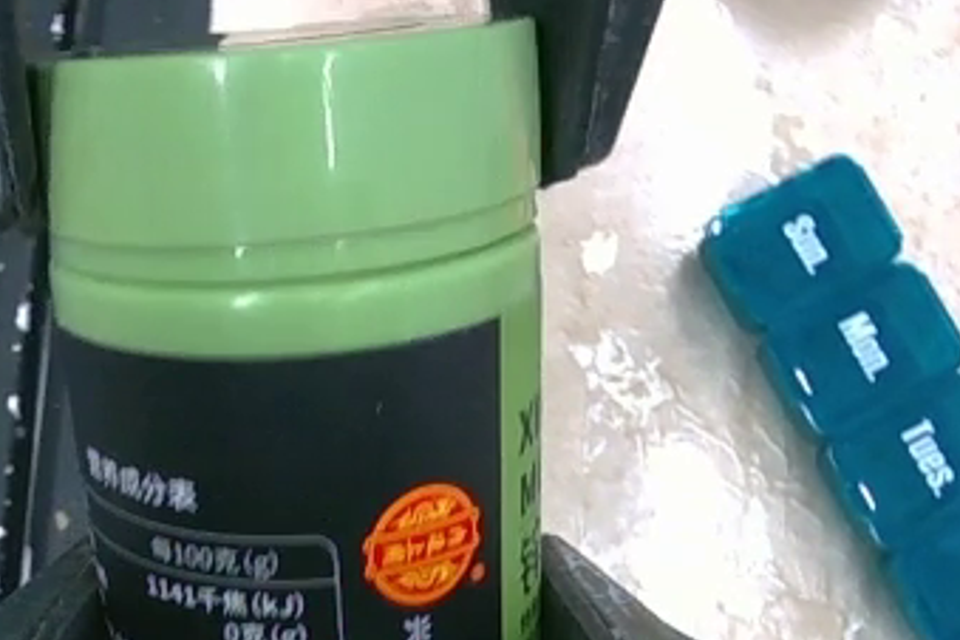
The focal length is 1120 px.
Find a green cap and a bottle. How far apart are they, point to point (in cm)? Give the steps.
Green cap: at (349, 137), depth ~ 8.8 cm
Bottle: at (298, 244), depth ~ 9.0 cm
Gap across the image ~ 0.9 cm
Depth gap = 9.0 - 8.8 = 0.2 cm
Distance = sqrt(gap across the image**2 + depth gap**2) = sqrt(0.9**2 + 0.2**2) = 0.9 cm
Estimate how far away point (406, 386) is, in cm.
9.7
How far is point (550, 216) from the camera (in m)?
0.287
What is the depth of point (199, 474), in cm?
10.0
